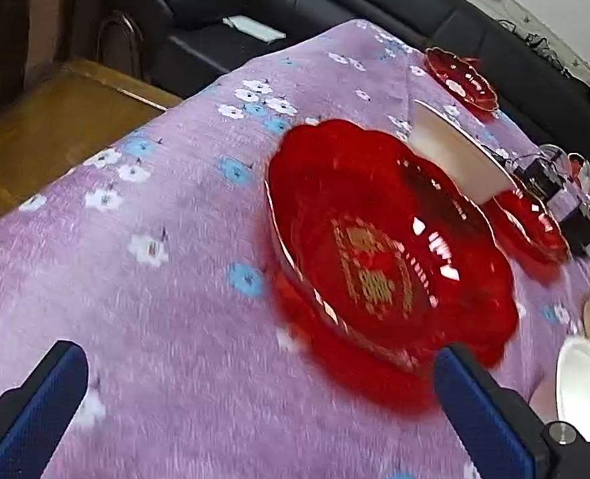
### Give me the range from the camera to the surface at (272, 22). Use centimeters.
140.3 cm or so.

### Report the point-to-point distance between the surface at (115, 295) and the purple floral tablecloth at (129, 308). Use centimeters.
About 0.9 cm apart.

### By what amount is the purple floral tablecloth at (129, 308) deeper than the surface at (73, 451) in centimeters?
5.1 cm.

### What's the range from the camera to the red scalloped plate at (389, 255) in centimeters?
About 29.1 cm.

